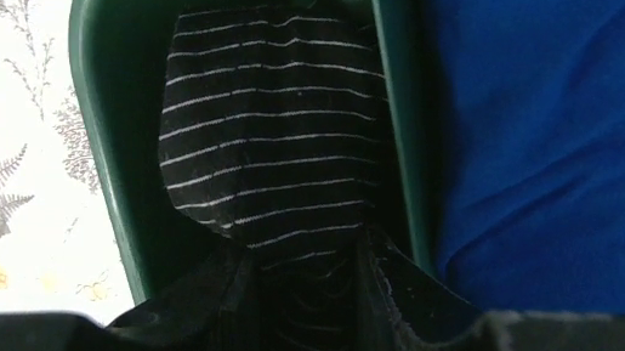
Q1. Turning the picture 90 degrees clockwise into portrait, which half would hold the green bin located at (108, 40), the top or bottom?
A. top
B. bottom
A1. A

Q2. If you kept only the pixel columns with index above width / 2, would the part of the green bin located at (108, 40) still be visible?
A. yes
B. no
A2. B

